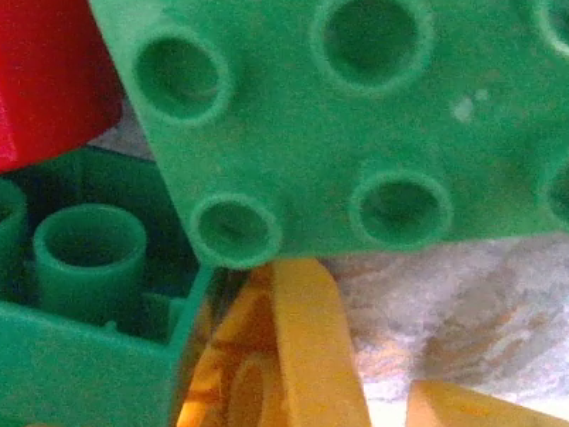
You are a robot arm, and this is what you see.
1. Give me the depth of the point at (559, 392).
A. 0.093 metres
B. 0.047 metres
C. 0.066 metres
A
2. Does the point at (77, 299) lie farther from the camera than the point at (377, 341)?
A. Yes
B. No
B
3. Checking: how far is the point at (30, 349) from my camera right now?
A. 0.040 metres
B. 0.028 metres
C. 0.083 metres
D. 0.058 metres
D
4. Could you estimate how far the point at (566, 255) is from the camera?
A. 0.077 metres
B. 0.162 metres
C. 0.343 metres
A
